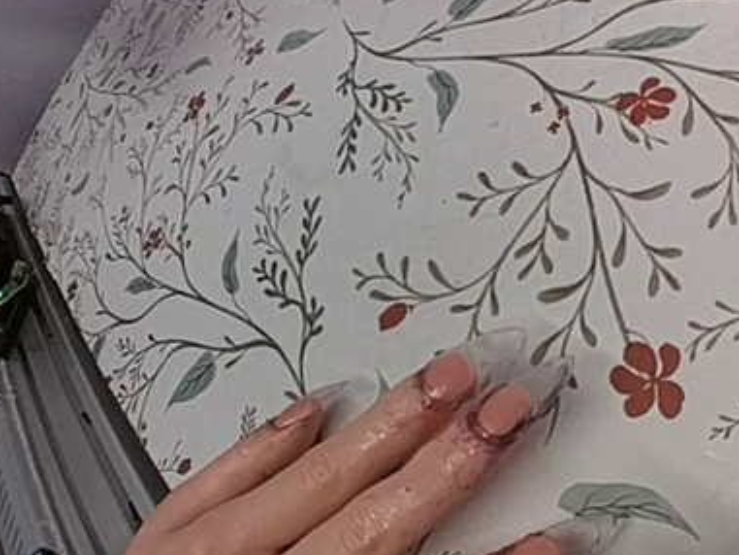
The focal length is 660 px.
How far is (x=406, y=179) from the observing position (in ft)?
0.675

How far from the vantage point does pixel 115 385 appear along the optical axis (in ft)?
0.946

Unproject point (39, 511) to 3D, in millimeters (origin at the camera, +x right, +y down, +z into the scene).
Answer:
(-175, 117, 303)

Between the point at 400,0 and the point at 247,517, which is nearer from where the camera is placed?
the point at 247,517

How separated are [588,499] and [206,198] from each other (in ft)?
0.700

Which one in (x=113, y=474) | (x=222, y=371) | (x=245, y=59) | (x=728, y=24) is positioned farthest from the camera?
(x=245, y=59)

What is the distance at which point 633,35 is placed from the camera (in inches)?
6.60

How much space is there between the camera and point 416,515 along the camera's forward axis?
0.137 metres

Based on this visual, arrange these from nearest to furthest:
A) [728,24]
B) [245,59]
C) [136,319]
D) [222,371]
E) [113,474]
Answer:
1. [728,24]
2. [222,371]
3. [113,474]
4. [136,319]
5. [245,59]

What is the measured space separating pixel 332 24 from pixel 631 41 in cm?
14.6

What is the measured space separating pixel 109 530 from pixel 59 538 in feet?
0.159

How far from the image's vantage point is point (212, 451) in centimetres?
22.4

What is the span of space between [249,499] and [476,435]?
0.214 ft

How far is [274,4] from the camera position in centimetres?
32.2

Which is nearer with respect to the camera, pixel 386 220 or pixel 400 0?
pixel 386 220

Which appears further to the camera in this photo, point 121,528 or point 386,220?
point 121,528

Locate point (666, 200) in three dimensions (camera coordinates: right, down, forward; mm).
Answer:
(69, -19, 144)

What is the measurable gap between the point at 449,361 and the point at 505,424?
0.021 m

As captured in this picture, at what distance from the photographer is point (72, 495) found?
0.285 metres

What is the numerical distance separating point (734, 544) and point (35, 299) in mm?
422

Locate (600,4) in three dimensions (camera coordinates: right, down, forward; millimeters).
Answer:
(67, -83, 180)

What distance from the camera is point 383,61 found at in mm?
238

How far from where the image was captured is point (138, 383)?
10.79 inches
